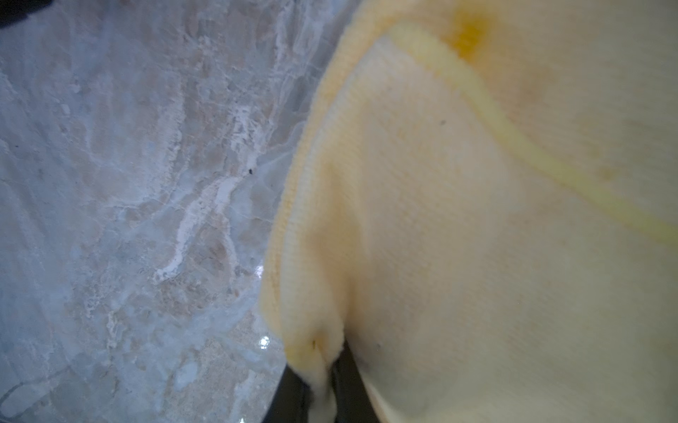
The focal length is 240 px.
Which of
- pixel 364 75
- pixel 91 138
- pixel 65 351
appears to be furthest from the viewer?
pixel 65 351

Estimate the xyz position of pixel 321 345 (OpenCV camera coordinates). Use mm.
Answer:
(-2, 39, 75)

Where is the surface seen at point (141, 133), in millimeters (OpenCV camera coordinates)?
(-99, -39, 126)

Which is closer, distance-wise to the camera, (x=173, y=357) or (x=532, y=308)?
(x=532, y=308)

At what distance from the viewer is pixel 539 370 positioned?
0.084 meters

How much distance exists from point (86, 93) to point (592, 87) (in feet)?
0.707

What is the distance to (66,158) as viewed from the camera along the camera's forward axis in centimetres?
14.6

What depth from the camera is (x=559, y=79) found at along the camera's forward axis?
66 mm

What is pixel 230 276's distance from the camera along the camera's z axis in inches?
5.33

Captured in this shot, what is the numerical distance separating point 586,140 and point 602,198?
0.057 feet

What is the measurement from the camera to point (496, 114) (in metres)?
0.068

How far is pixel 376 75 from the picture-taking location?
7.3cm

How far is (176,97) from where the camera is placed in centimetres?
11.5

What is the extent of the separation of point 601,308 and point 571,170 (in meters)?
0.045

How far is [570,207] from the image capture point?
7.2 centimetres

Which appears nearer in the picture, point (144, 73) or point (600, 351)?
point (600, 351)

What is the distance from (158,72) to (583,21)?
0.159 m
